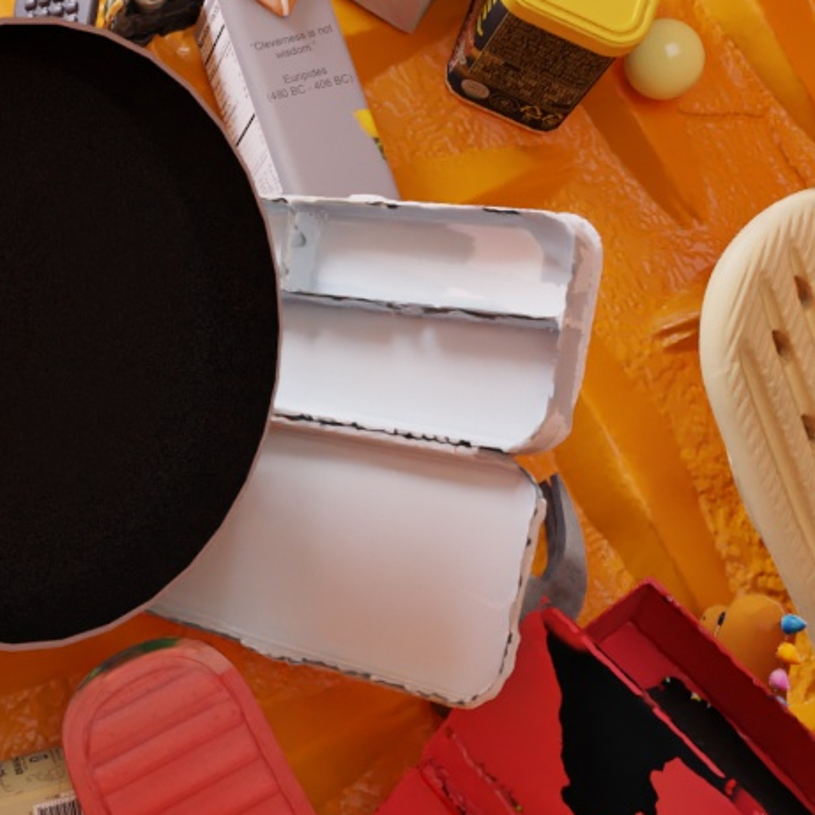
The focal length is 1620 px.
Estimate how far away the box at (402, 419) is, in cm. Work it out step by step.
Opposite edges: (379, 198), (379, 685)
Real size: about 19.2 cm
Size in the image = 685 - 198 = 487 px
Distance = focal length * real size / size in the image = 1620 * 19.2 / 487 = 63.9 cm
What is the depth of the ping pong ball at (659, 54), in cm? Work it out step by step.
Opposite edges: (693, 28), (640, 95)
Real size: about 4.3 cm
Size in the image = sqrt((693 - 640)^2 + (95 - 28)^2) = 85 px
Distance = focal length * real size / size in the image = 1620 * 4.3 / 85 = 82.0 cm
